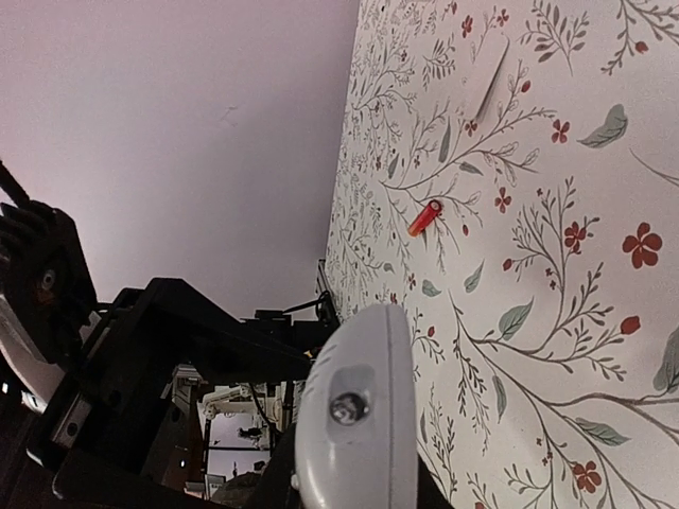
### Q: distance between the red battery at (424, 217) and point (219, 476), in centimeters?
390.3 centimeters

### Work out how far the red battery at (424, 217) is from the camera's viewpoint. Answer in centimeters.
26.8 centimeters

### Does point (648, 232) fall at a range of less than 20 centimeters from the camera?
Yes

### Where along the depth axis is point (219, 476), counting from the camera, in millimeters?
3104 millimeters

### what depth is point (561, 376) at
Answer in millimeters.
134 millimeters

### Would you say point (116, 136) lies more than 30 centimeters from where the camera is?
Yes

